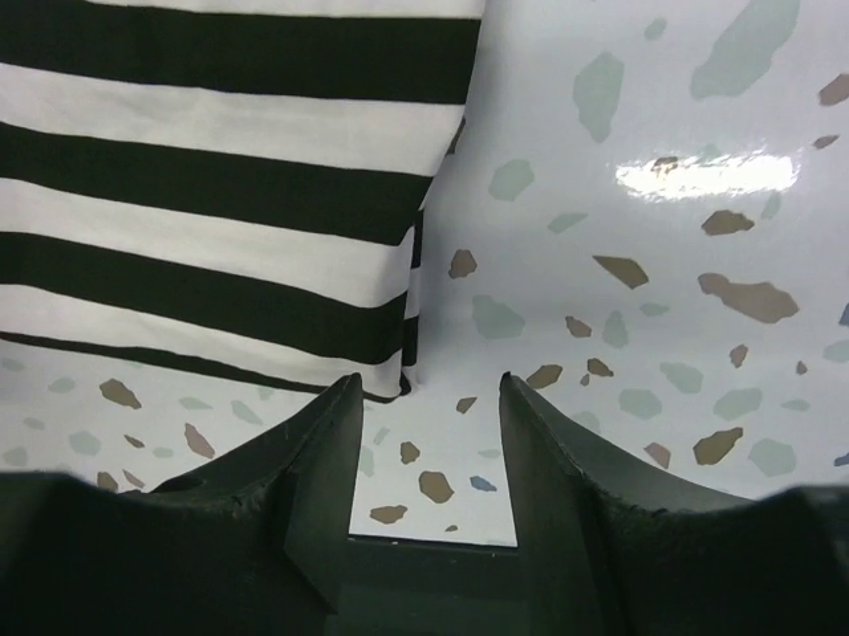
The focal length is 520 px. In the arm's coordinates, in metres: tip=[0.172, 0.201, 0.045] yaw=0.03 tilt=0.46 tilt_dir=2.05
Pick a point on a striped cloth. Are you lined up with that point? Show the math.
Striped cloth: at (219, 164)
Going straight down, the gripper lands at: (455, 327)
Gap right in the image ≈ -0.076 m
Gap up in the image ≈ 0.054 m
Image right, in the arm's axes = (cos(yaw), sin(yaw)) = (cos(0.03), sin(0.03)) = (1.000, 0.030)
Image up, in the arm's axes = (-sin(yaw), cos(yaw)) = (-0.030, 1.000)
Move = gap right × image right + gap up × image up = -0.076 × (1.000, 0.030) + 0.054 × (-0.030, 1.000) = (-0.078, 0.052) m
Target = tip + move = (0.172, 0.201) + (-0.078, 0.052) = (0.094, 0.253) m
Length of the move = √((-0.078)² + 0.052²) = 0.094 m
Lined up (within 0.02 m)? 0.094 ≥ 0.02, so no
